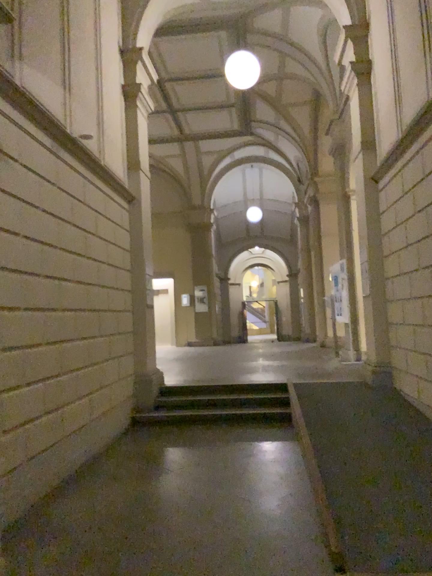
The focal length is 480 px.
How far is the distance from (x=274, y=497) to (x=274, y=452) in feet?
3.37

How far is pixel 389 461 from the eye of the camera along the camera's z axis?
12.1 ft

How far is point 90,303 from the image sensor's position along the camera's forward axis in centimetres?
488

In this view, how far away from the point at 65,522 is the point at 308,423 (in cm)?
248

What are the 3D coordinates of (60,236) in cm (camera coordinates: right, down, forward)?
(-136, -40, 425)

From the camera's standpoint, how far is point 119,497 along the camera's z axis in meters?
3.56

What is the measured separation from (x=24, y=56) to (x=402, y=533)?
14.2ft

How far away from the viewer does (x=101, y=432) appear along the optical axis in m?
4.99

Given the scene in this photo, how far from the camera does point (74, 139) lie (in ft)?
15.5

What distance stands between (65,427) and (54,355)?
2.20 ft

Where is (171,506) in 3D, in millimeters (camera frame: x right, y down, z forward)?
(-308, 1571, 3363)

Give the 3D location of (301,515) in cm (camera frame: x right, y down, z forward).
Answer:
(56, 153, 314)

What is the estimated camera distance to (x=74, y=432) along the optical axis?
4371 mm

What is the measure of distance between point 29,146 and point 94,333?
2.03 m

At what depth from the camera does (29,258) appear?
367cm

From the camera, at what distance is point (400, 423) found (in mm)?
4434

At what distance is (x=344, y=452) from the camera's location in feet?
12.8
